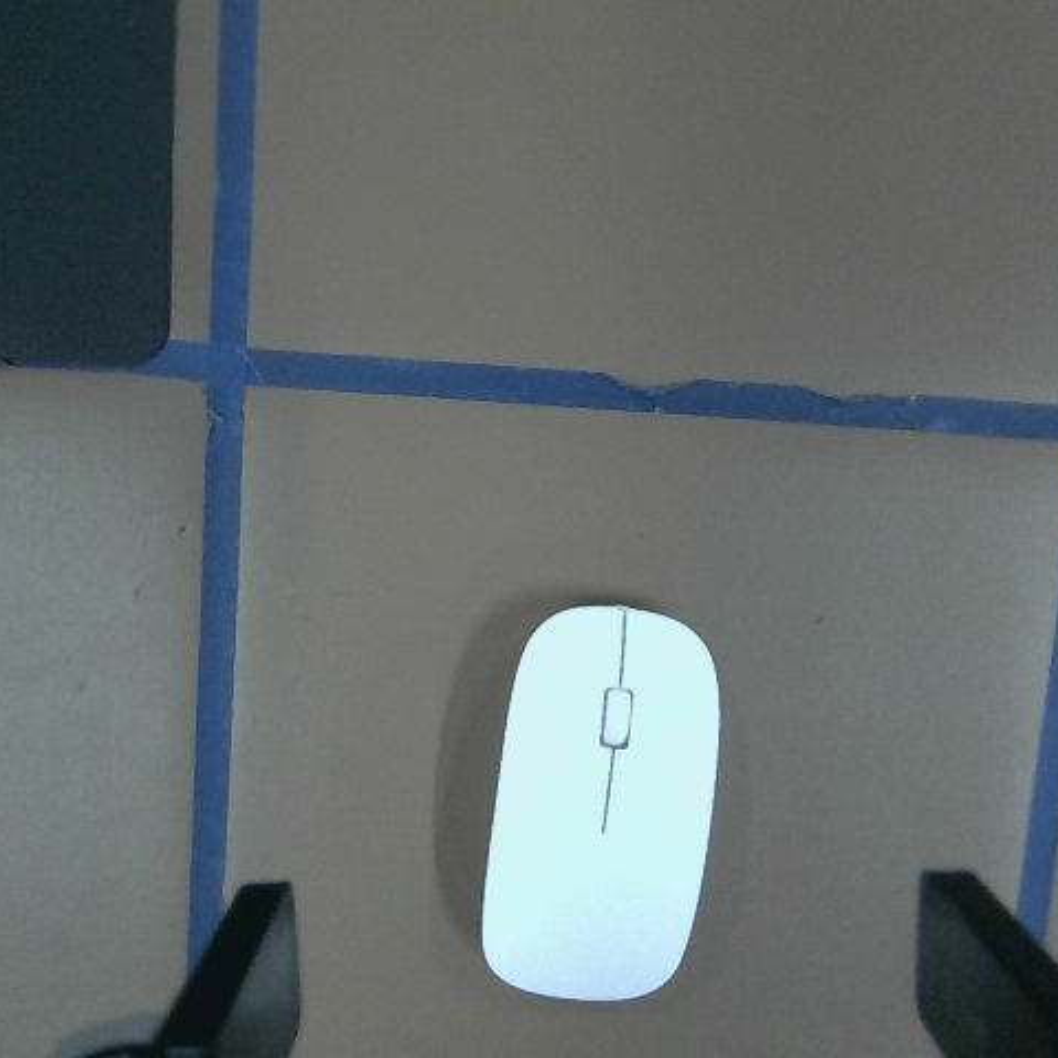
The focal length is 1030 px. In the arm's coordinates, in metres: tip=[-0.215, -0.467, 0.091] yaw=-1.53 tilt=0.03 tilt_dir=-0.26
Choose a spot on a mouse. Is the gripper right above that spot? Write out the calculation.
Mouse: pixel (605, 783)
Going straight down, the gripper lands at: (568, 716)
Error right in the picture ≈ 0.009 m
Error up in the picture ≈ -0.018 m
Picture right, in the arm's axes = (cos(yaw), sin(yaw)) = (cos(-1.53), sin(-1.53)) = (0.041, -0.999)
Picture up, in the arm's axes = (-sin(yaw), cos(yaw)) = (0.999, 0.041)
Move = error right · picture right + error up · picture up = 0.009 · (0.041, -0.999) + (-0.018) · (0.999, 0.041) = (-0.018, -0.010) m
New position = tip + move = (-0.215, -0.467) + (-0.018, -0.010) = (-0.233, -0.477) m
Distance to move = √((-0.018)² + (-0.010)²) = 0.021 m
Lined up (within 0.02 m)? 0.021 ≥ 0.02, so no
